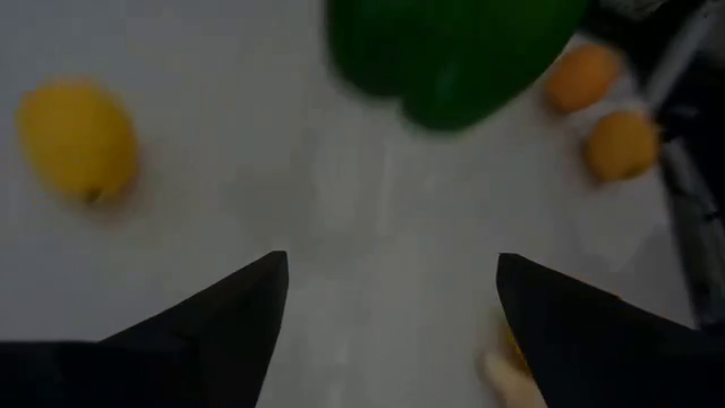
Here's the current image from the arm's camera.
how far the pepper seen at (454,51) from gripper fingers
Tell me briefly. Right now, the pepper seen at (454,51) is 6.2 centimetres from the gripper tips.
